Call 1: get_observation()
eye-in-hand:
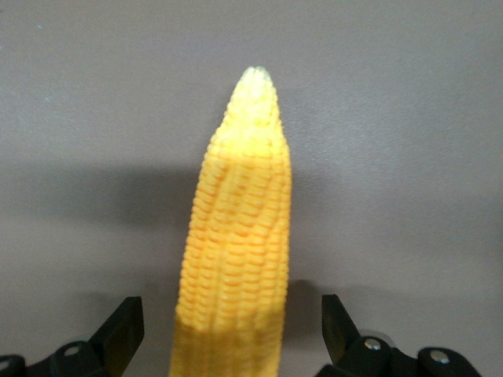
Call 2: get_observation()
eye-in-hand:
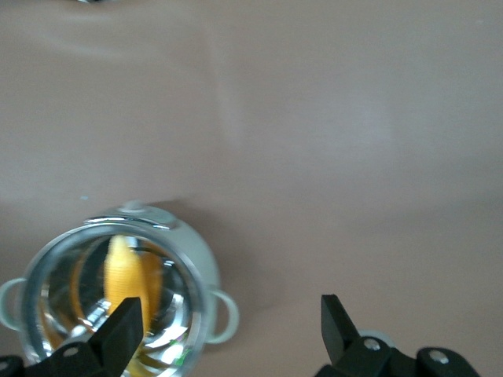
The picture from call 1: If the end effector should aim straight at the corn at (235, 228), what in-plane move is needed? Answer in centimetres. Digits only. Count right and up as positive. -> +0.3, +4.8
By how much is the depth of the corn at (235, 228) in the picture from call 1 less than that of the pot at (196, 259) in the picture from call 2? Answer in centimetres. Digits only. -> 27.2
